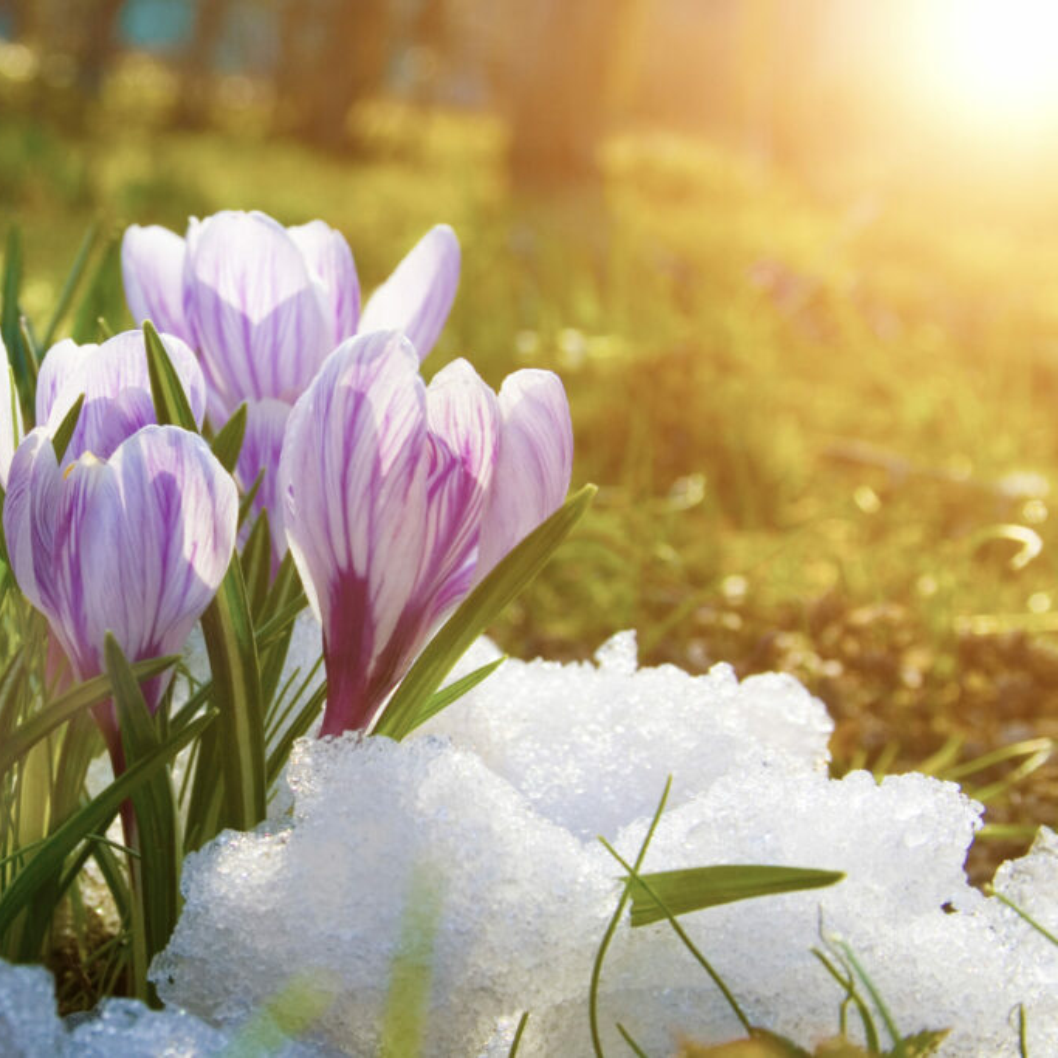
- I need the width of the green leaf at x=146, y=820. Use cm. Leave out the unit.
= 0.6
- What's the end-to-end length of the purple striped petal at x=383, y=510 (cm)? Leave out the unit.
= 4.5
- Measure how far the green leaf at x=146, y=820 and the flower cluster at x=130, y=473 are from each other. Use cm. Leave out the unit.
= 4.7
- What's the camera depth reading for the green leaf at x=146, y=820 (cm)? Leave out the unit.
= 27.7
